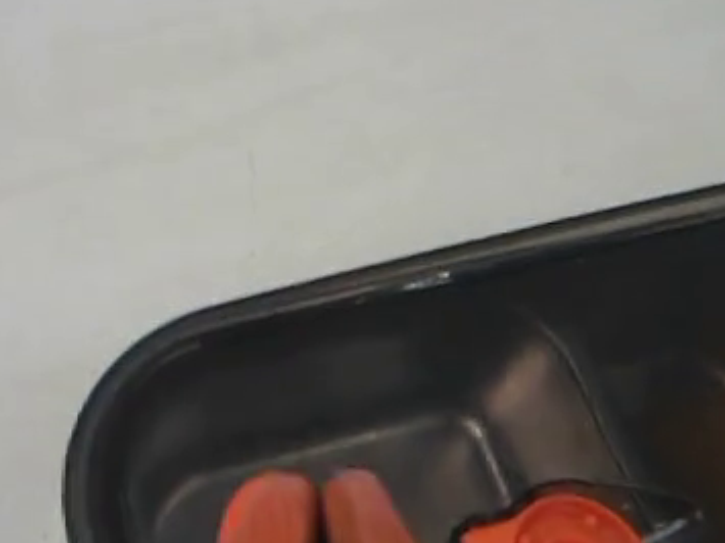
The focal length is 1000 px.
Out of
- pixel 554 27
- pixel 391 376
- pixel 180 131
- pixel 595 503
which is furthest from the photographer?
pixel 554 27

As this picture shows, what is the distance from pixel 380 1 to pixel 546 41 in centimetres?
6.3

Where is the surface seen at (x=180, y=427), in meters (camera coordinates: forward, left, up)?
(0.241, 0.044, -0.038)

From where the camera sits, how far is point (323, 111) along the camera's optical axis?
0.340 meters

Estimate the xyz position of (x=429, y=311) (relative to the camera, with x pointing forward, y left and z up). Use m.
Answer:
(0.243, -0.016, -0.010)

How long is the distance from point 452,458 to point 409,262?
0.250 feet

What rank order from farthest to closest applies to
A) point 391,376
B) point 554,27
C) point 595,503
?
1. point 554,27
2. point 391,376
3. point 595,503

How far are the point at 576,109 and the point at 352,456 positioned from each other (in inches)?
6.30

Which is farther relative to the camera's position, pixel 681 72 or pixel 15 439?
pixel 681 72

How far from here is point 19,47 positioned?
1.067 ft

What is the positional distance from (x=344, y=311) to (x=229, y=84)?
0.135m

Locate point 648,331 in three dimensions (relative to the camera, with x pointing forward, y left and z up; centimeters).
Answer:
(26.6, -7.4, -1.6)

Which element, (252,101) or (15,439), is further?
(252,101)

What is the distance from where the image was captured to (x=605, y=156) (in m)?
0.358

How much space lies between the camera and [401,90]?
0.353m

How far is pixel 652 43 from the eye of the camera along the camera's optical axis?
0.392m

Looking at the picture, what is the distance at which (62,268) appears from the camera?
288mm

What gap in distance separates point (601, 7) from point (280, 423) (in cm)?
22.3

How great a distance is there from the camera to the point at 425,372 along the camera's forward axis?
26.8 cm

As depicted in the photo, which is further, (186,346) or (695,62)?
(695,62)

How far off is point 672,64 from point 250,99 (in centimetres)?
16.4

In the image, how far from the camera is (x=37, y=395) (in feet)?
0.877

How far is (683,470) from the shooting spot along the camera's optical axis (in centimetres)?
26.9
